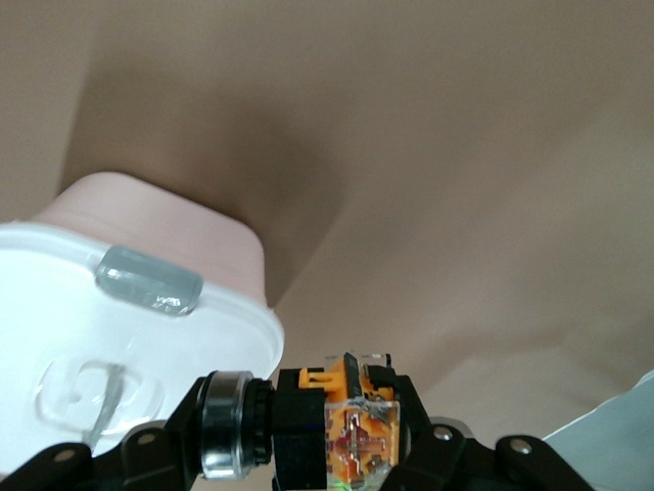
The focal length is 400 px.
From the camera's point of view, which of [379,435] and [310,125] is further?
[310,125]

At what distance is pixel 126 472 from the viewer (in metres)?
0.095

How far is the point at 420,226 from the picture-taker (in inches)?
17.32

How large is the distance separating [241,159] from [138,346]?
188 millimetres

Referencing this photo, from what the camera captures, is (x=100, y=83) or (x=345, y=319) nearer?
(x=100, y=83)

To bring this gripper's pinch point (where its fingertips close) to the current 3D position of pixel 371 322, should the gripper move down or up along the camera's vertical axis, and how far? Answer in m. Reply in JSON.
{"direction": "down", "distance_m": 0.042}

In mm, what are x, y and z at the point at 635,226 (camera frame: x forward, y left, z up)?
(460, -360, 24)

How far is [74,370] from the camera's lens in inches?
12.45

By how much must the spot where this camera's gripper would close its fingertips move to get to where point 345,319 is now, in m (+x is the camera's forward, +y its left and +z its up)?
(0.361, -0.033, -0.036)

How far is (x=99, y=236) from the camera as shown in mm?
267

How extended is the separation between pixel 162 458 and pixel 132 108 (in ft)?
1.066

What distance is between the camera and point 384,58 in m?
0.331

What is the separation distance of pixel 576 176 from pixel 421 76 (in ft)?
0.680

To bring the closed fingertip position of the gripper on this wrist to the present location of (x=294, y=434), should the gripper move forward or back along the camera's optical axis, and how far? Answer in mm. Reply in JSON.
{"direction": "back", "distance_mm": 44}

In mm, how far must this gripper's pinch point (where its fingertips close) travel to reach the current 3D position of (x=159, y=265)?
154

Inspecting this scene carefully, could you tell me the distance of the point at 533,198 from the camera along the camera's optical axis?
1.401 ft

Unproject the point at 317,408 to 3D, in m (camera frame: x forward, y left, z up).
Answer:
(0.123, 0.004, -0.050)

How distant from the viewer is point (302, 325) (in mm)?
528

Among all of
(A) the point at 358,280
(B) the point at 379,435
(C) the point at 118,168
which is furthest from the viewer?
(A) the point at 358,280

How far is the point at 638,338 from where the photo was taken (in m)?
0.591

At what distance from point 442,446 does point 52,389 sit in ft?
1.157

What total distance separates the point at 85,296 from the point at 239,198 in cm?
17.7

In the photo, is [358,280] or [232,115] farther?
[358,280]

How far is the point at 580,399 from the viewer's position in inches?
27.15

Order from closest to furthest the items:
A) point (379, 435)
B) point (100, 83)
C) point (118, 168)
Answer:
point (379, 435)
point (100, 83)
point (118, 168)

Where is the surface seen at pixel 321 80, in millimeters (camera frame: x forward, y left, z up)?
(339, 7, 143)

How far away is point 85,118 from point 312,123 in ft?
0.656
